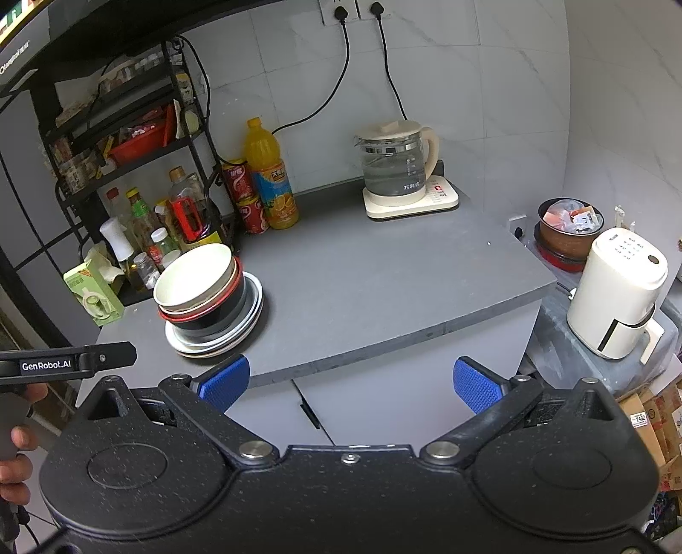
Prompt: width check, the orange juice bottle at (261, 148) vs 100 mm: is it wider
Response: No.

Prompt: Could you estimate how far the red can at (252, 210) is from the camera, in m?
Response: 0.740 m.

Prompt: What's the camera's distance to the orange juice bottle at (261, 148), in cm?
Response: 64.1 cm.

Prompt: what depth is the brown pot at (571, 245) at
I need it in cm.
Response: 75.1 cm.

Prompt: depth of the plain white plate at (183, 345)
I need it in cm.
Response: 46.8 cm.

